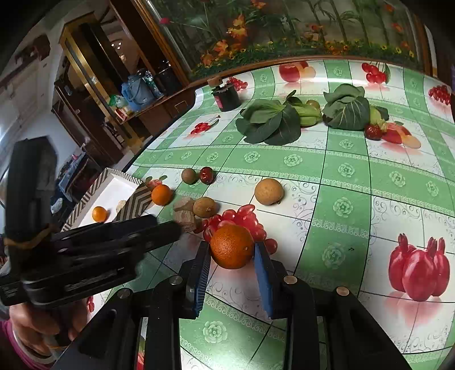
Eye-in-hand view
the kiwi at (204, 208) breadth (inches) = 1.0
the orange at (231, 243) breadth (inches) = 1.1
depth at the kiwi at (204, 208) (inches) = 7.3
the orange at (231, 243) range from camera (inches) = 4.3
